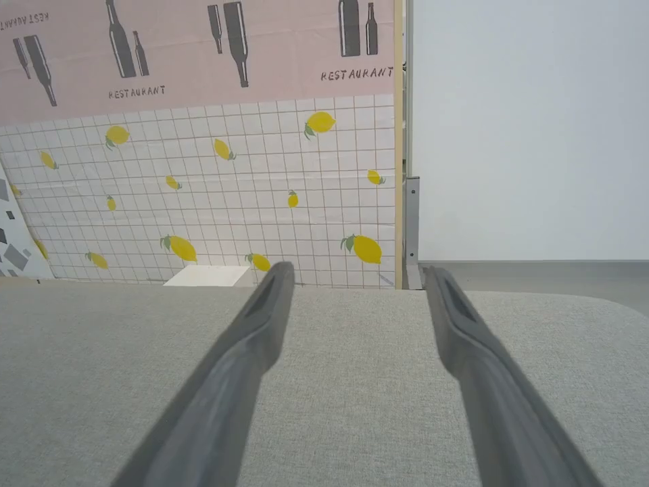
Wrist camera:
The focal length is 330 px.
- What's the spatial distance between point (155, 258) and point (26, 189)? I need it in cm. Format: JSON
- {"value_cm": 48.8}
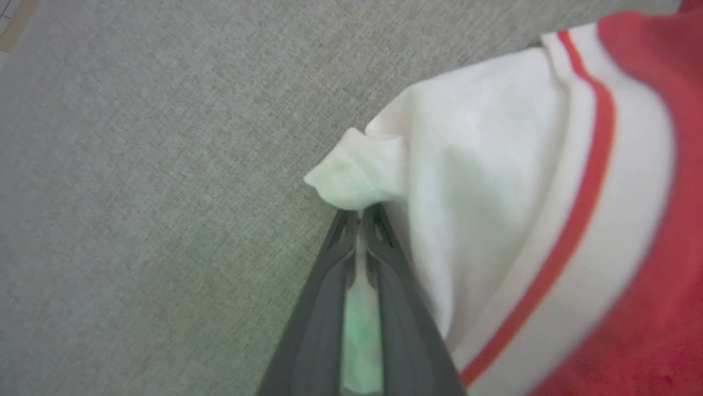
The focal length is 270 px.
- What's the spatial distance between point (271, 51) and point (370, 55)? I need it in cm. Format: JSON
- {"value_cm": 3.6}
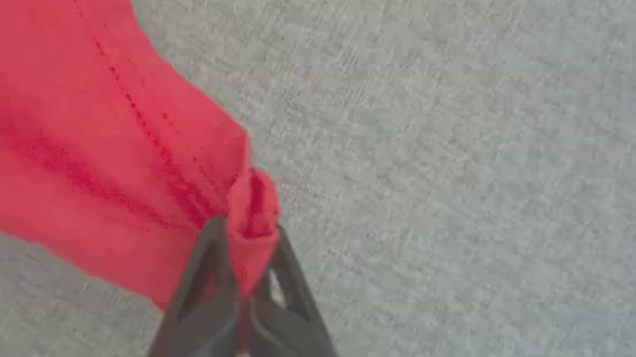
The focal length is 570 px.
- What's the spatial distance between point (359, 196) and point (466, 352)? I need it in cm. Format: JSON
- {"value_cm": 4.7}
